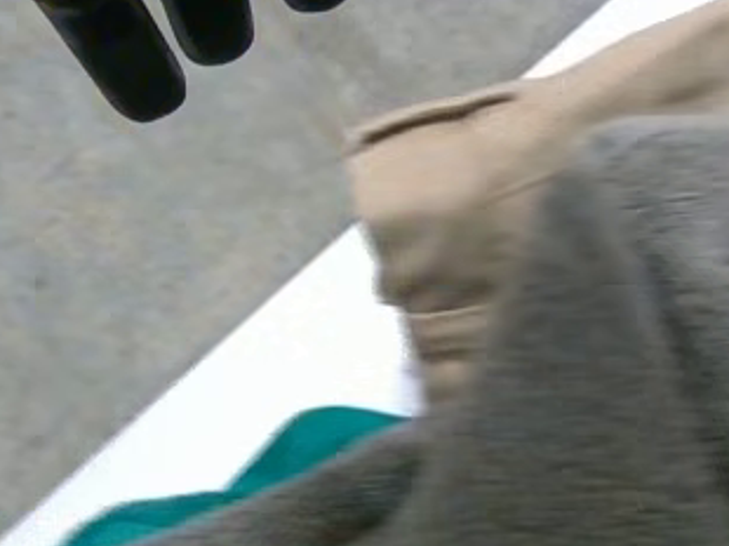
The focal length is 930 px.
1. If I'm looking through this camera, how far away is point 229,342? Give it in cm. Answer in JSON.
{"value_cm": 61.1}
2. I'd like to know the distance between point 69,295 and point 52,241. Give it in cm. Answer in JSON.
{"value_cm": 3.4}
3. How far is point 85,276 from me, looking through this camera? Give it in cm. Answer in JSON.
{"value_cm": 58.9}
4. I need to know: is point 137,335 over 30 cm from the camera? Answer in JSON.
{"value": true}
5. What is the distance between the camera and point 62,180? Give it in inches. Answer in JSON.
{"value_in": 22.7}
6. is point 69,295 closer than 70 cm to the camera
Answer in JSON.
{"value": true}
